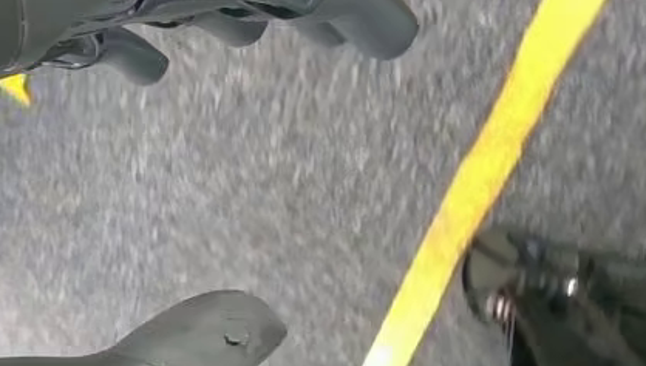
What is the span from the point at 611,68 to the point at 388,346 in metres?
0.203

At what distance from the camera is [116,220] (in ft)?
1.846

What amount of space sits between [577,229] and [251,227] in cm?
21.5

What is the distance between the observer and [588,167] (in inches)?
13.39

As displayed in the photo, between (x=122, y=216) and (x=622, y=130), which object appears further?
(x=122, y=216)

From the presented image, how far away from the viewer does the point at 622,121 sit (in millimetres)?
328

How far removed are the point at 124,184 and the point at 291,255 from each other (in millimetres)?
179

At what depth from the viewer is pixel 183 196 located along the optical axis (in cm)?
50.9

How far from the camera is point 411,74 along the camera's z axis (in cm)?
38.3

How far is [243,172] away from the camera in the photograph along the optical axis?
467 mm

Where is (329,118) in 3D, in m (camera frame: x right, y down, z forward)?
(0.003, -0.040, 0.419)

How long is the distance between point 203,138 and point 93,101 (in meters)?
0.133

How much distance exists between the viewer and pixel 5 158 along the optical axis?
2.143 feet

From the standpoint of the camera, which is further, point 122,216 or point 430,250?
point 122,216

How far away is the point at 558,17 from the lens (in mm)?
336

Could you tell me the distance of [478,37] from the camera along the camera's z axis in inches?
14.15

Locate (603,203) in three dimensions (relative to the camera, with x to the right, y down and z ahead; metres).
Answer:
(0.132, 0.010, 0.339)

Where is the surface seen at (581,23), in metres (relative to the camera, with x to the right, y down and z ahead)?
(0.118, -0.074, 0.330)

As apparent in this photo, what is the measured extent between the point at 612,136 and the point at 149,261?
362 millimetres

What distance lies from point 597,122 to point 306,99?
0.552ft
